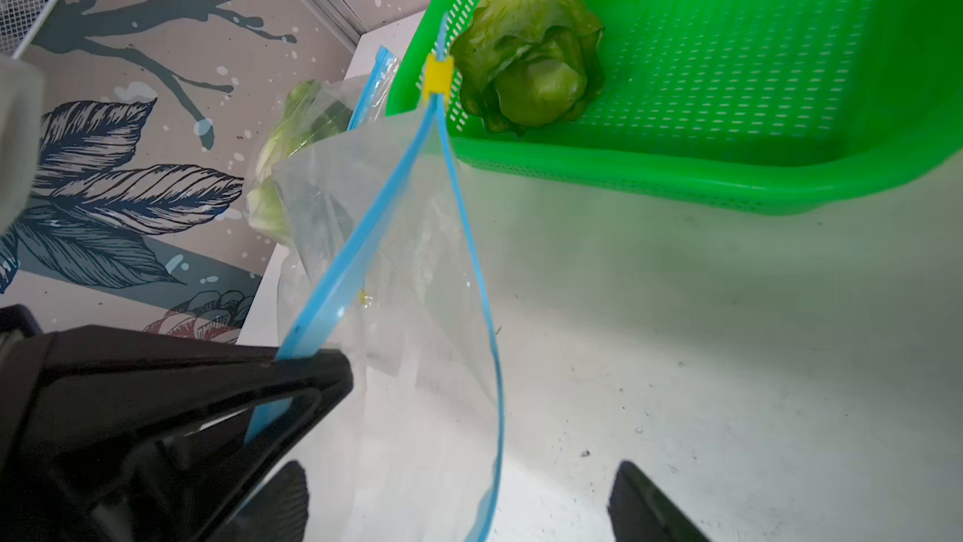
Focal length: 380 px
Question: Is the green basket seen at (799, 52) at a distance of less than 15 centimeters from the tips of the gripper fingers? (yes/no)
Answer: no

